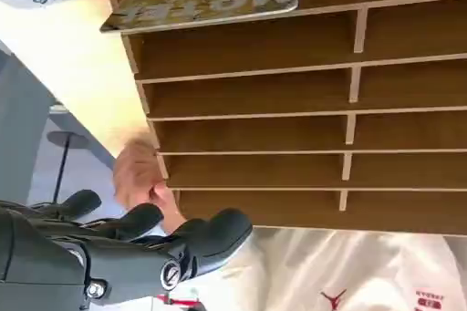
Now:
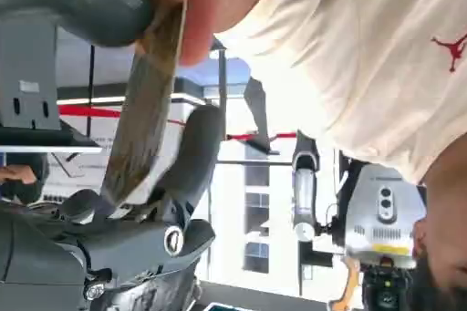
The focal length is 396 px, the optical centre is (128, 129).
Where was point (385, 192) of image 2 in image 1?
out of view
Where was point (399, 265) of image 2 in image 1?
out of view
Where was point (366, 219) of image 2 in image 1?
out of view
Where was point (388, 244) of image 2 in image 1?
out of view
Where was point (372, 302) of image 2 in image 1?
out of view
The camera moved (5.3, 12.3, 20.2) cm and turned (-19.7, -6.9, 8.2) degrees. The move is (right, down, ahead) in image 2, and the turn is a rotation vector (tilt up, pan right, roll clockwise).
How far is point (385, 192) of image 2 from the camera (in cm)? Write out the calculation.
Same point in image 1: out of view, so can't triangulate
Depth ≈ 146.9 cm
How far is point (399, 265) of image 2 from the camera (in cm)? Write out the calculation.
Same point in image 1: out of view, so can't triangulate
Depth ≈ 147.5 cm
